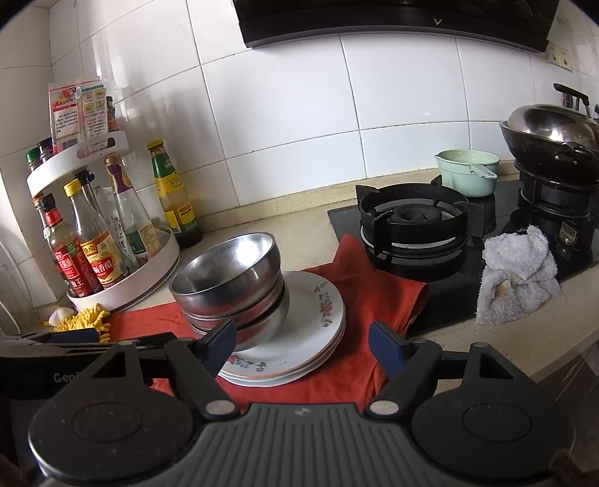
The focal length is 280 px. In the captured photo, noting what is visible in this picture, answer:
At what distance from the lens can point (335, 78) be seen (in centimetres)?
54.7

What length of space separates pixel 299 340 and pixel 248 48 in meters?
0.608

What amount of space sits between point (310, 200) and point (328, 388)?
1.680 feet

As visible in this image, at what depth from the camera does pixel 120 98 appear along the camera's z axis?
509 millimetres

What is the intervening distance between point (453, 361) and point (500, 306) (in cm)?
26.2

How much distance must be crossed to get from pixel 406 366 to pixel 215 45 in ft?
2.305

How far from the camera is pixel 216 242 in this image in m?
0.634

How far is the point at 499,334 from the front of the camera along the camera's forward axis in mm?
251

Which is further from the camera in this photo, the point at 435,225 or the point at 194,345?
the point at 435,225

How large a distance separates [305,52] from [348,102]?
16.1 cm

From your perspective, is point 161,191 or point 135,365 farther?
point 161,191

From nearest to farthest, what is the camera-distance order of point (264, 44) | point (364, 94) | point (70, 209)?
point (70, 209) < point (264, 44) < point (364, 94)

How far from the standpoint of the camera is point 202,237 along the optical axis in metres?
0.673

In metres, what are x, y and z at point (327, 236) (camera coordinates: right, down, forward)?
(0.051, -0.045, 0.539)

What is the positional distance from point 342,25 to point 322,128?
0.849 feet

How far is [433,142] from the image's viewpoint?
0.632 m

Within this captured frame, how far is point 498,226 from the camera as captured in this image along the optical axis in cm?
43.2

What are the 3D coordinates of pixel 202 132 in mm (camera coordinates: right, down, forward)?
(-235, -304, 588)

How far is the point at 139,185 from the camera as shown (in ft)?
2.073

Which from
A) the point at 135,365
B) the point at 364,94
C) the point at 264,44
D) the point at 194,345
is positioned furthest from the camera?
the point at 364,94

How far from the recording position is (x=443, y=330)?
28.1 cm

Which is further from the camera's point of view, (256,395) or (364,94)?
(364,94)

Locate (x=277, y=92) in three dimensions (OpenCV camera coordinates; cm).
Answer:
(-5.3, -38.3, 55.7)
